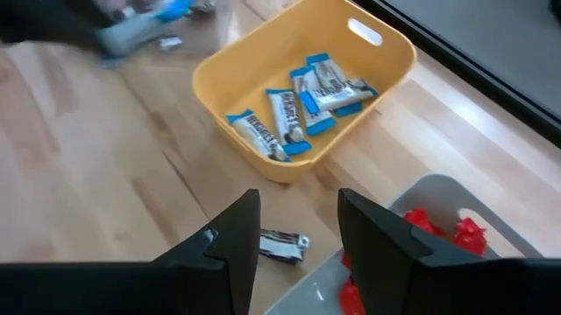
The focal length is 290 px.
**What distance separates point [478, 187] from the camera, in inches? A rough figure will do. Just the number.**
12

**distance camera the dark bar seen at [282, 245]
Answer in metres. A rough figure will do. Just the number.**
0.26

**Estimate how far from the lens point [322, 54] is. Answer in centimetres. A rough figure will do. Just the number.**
37

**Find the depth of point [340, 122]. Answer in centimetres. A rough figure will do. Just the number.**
33

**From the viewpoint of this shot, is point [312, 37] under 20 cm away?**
no

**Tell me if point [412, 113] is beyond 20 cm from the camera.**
yes

